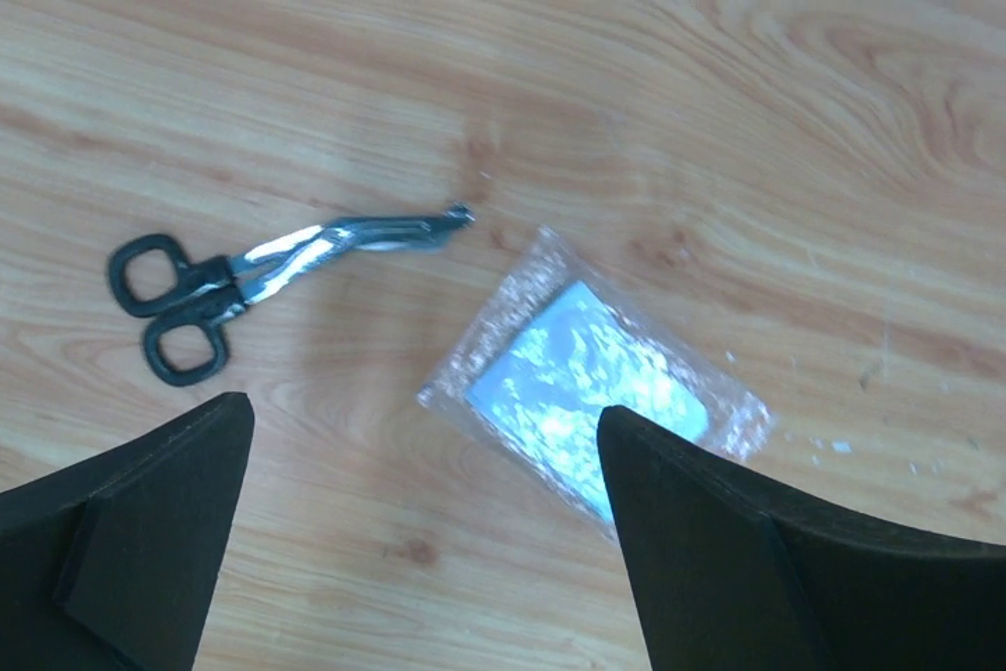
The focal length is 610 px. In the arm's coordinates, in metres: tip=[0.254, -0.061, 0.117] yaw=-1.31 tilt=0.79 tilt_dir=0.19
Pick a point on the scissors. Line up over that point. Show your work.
Scissors: at (227, 283)
Going straight down, the gripper lands at: (406, 364)
Error right in the image ≈ -0.073 m
Error up in the image ≈ 0.033 m
Image right, in the arm's axes = (cos(yaw), sin(yaw)) = (cos(-1.31), sin(-1.31)) = (0.258, -0.966)
Image up, in the arm's axes = (-sin(yaw), cos(yaw)) = (0.966, 0.258)
Move = error right × image right + error up × image up = -0.073 × (0.258, -0.966) + 0.033 × (0.966, 0.258) = (0.013, 0.079) m
Target = tip + move = (0.254, -0.061) + (0.013, 0.079) = (0.267, 0.018) m
Length of the move = √(0.013² + 0.079²) = 0.080 m
Already lined up (within 0.02 m)? 0.080 ≥ 0.02, so no
